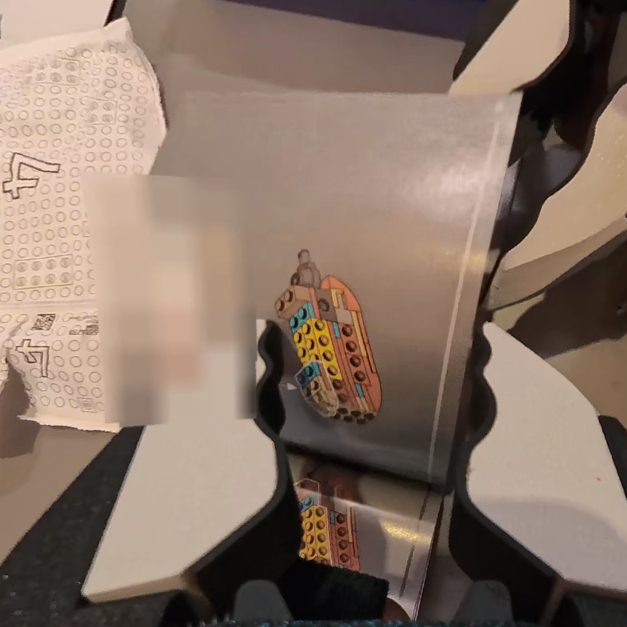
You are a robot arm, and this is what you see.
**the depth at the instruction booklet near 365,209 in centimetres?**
14.1cm

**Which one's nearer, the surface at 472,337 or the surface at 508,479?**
the surface at 508,479

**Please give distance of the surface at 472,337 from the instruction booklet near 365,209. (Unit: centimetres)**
5.2cm

